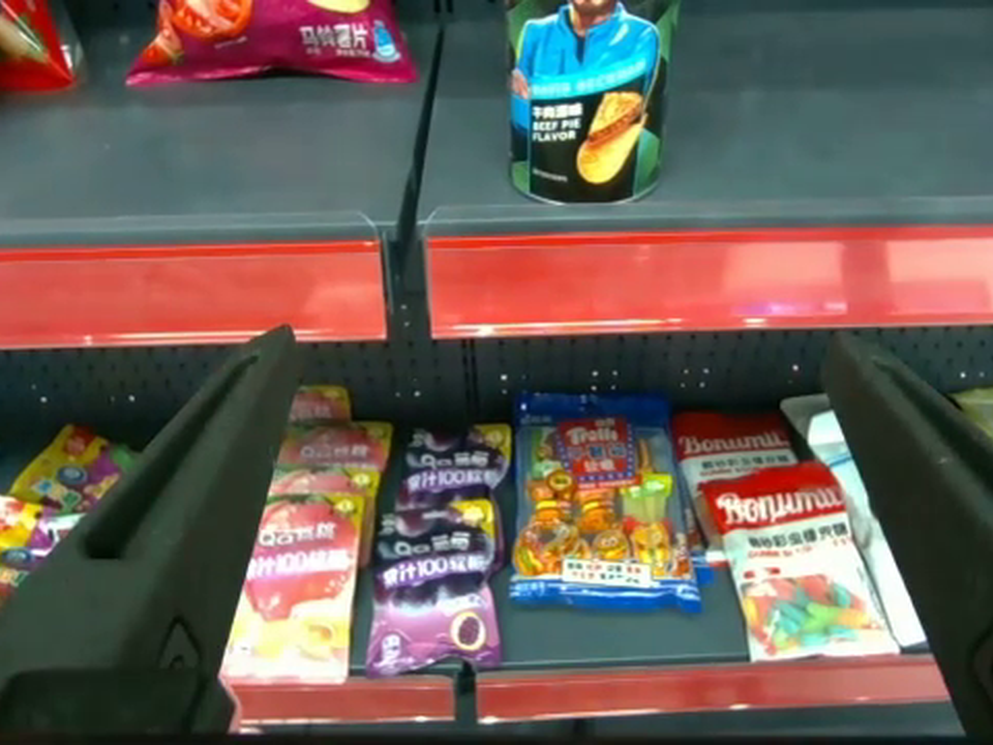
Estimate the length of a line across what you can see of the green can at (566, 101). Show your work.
True size ~ 5.8 cm
Edges: (509, 101), (663, 101)
Size in the image = 663 - 509 = 154 px
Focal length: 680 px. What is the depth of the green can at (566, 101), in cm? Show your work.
Depth = focal length * true size / size in the image = 680 * 5.8 / 154 = 25.6 cm
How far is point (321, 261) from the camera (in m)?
0.260
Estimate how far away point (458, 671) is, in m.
0.528
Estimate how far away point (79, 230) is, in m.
0.262
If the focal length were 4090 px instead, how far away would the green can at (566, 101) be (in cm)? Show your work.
Depth = focal length * true size / size in the image = 4090 * 5.8 / 154 = 154.0 cm
